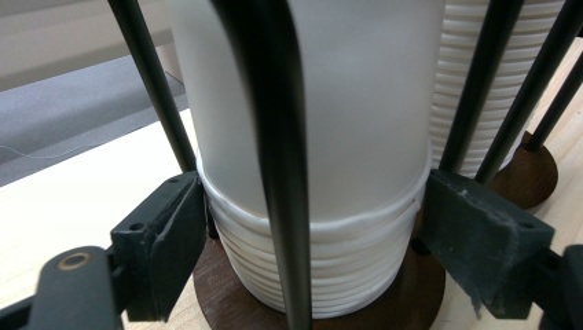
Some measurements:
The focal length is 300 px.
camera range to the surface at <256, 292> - 11 cm
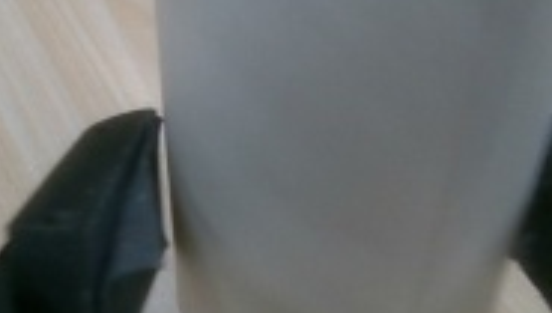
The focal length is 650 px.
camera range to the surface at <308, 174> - 7 cm
